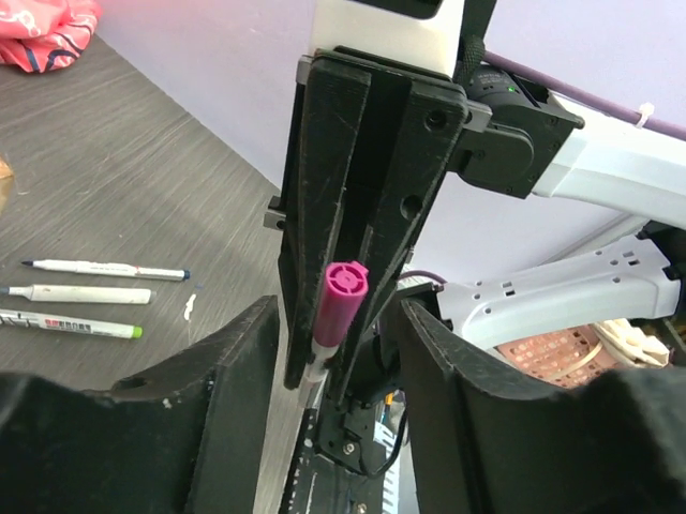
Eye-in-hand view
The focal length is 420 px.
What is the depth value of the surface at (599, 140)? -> 25 cm.
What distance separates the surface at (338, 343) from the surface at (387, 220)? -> 5 cm.
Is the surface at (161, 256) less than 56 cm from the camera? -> Yes.
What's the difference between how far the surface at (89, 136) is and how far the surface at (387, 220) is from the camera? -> 27 cm.
